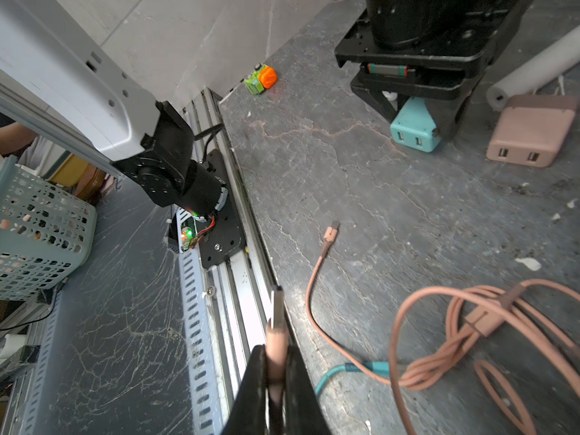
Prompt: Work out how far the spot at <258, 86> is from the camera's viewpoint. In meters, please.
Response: Approximately 0.420 m.

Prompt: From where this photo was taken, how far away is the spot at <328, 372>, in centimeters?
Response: Roughly 21.1 cm from the viewpoint.

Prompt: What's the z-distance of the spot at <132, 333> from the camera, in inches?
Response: The depth is 13.6 in.

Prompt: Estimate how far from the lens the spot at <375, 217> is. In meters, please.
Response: Estimated at 0.251 m.

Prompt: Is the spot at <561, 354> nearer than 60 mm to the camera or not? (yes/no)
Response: no

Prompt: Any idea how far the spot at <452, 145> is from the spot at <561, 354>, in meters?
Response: Looks like 0.167 m.

